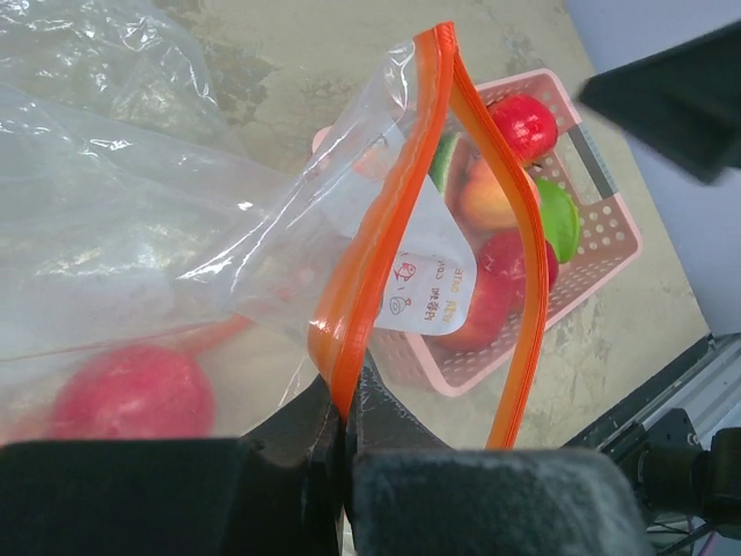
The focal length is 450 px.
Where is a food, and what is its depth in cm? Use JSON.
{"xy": [484, 323], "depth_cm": 35.6}
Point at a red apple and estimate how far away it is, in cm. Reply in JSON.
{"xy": [147, 390], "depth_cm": 27.9}
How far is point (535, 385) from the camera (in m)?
0.452
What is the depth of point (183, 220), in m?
0.327
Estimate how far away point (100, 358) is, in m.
0.285
